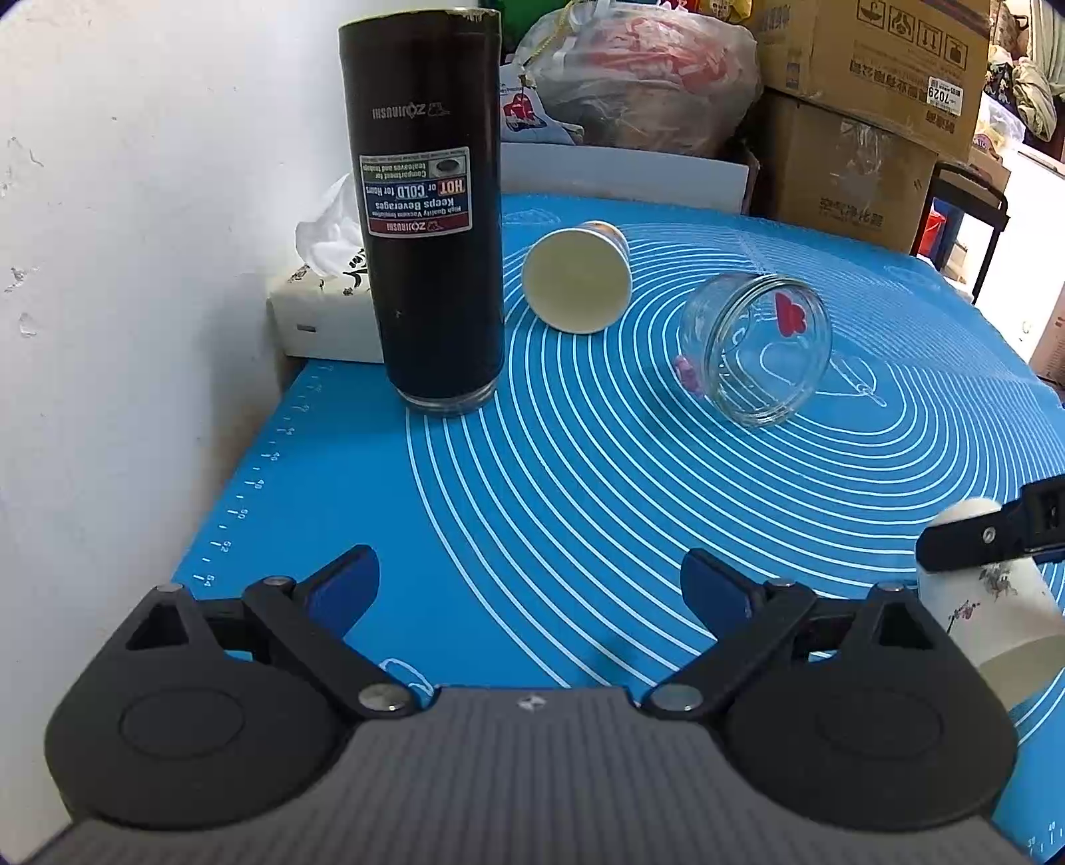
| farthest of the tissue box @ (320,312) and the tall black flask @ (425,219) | The tissue box |
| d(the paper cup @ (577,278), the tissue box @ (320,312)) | 0.158 metres |
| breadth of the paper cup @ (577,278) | 0.070 metres |
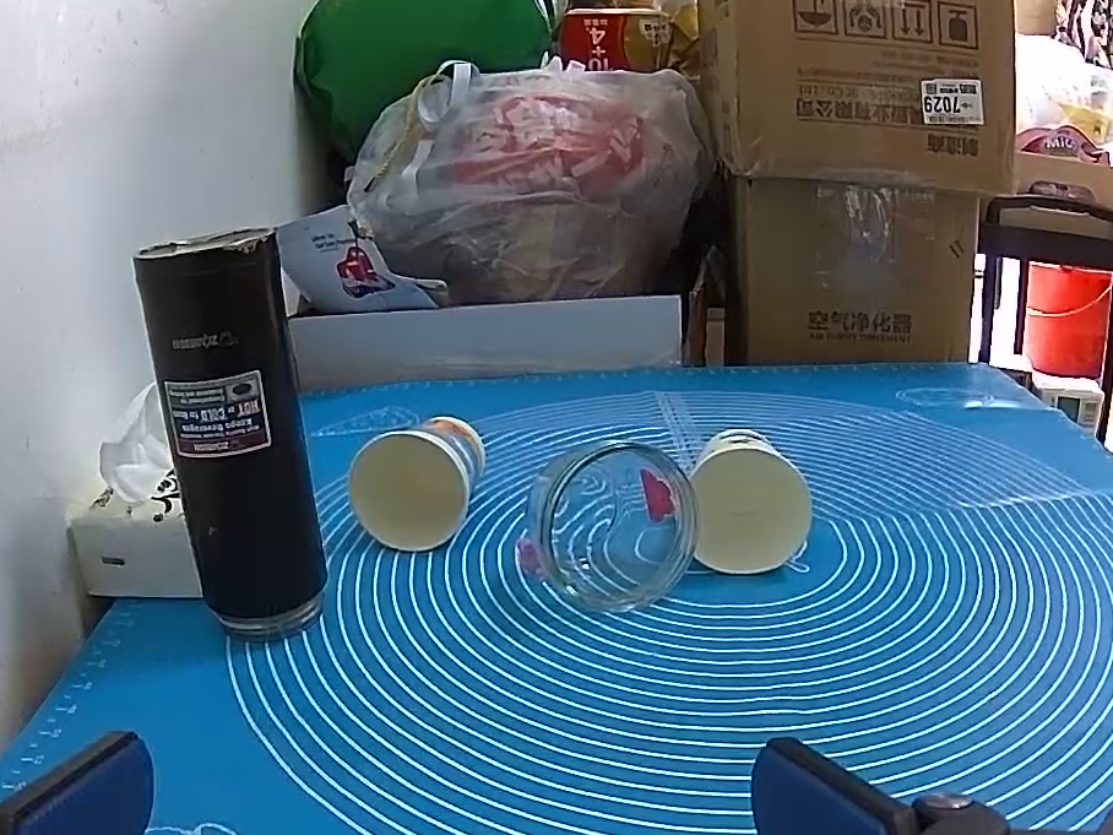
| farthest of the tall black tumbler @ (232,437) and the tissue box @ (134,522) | The tissue box |
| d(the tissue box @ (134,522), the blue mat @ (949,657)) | 0.418 metres |
